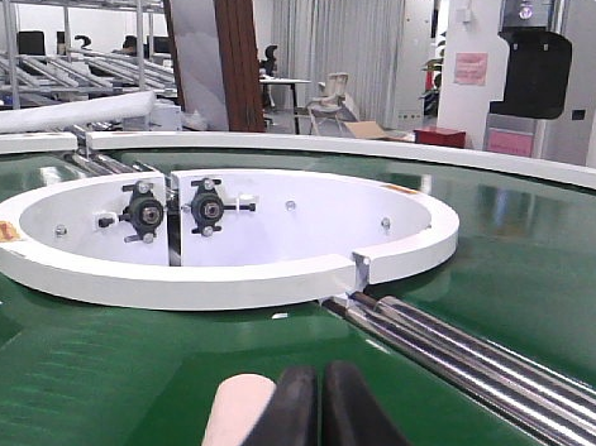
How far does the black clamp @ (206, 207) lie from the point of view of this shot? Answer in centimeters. roughly 112.4 cm
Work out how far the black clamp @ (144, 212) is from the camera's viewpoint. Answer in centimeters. roughly 105.0 cm
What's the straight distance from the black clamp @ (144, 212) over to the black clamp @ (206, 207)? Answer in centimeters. roughly 11.7 cm
